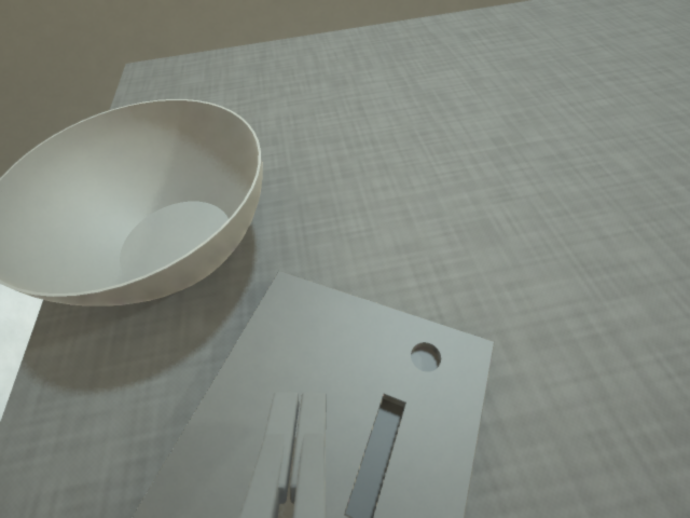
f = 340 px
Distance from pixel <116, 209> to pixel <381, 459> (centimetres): 22
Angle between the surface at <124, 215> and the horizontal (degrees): 47
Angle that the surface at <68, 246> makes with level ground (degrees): 54
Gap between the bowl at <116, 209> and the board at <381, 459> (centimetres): 3
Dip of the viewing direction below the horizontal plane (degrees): 56
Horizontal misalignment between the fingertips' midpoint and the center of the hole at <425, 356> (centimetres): 6
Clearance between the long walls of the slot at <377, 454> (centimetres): 1
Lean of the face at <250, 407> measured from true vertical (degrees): 90
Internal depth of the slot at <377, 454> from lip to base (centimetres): 1
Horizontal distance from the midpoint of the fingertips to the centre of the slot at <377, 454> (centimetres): 3
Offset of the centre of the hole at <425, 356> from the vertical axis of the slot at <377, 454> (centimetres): 5
